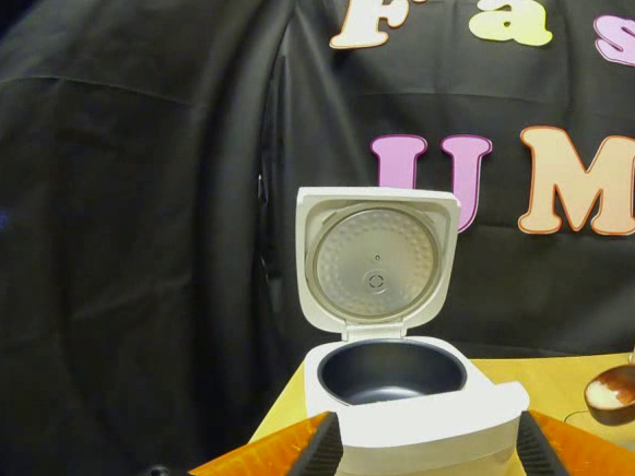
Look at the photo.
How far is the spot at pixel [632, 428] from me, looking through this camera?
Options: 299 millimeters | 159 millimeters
299 millimeters
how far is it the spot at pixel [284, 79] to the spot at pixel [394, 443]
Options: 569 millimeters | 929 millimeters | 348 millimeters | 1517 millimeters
929 millimeters
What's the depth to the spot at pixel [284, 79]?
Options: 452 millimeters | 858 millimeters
858 millimeters
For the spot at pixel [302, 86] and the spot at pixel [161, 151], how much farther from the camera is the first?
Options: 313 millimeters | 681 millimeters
313 millimeters
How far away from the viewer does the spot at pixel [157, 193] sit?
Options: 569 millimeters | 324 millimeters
569 millimeters
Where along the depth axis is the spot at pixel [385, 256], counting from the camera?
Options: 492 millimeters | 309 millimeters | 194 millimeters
492 millimeters
